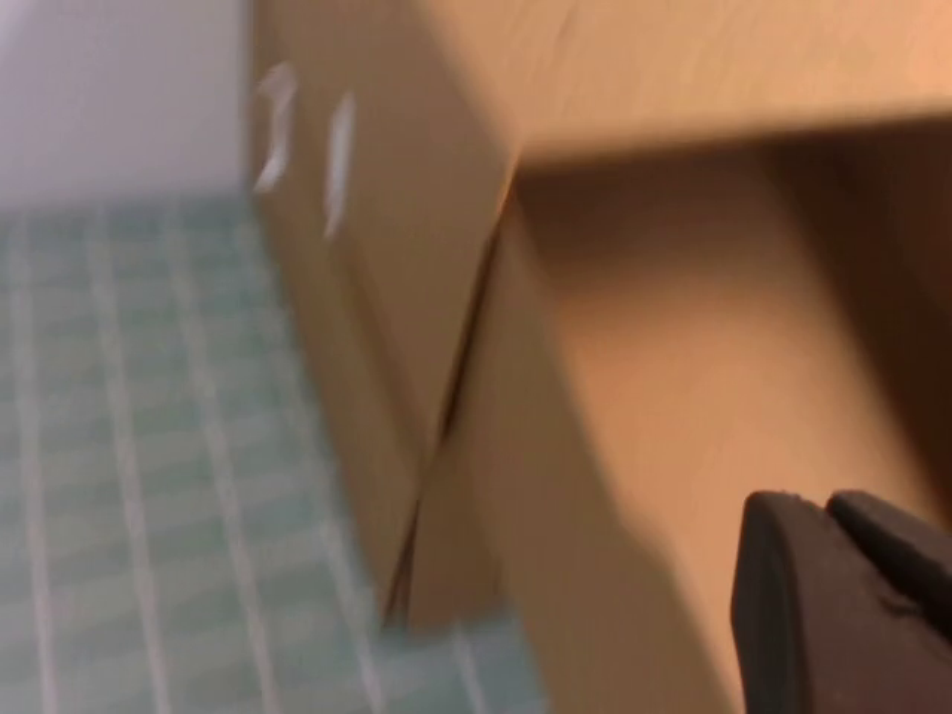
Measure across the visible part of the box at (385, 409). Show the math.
Physical size ≈ 27.4 cm
Edges: (294, 105), (449, 622)
Apparent size = sqrt((449 - 294)^2 + (622 - 105)^2) = 540 px
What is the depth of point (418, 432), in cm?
34.5
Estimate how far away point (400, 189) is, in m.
0.32
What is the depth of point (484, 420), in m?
0.30
